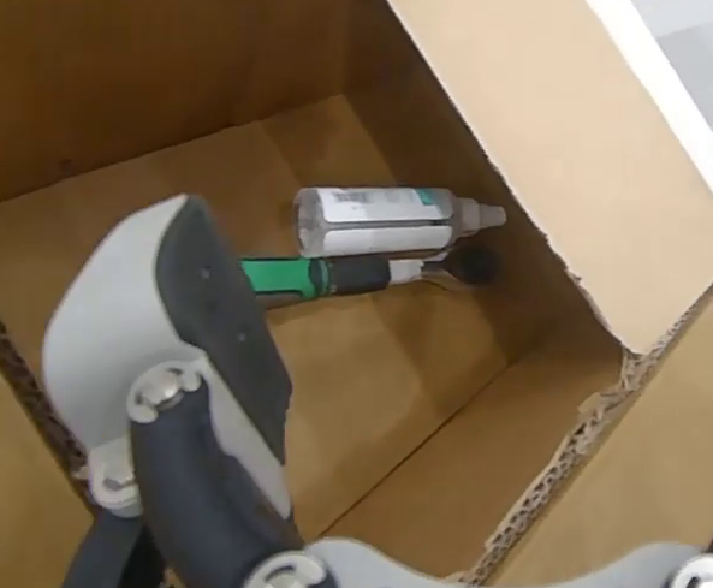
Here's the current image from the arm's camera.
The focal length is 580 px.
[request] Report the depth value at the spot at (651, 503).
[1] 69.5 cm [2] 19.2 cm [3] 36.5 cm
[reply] 2
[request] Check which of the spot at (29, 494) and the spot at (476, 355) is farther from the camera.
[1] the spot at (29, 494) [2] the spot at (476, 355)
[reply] 2
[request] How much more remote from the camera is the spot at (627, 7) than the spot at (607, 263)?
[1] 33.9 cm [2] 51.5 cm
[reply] 1
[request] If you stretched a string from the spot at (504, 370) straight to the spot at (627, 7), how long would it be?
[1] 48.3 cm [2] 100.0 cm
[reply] 1
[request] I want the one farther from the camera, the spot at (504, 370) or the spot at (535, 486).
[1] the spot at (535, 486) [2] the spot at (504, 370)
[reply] 2
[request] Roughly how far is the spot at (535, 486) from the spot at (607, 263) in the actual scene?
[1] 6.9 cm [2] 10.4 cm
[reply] 2
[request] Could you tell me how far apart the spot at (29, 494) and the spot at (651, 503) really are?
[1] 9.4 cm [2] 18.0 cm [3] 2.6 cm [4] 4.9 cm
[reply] 2
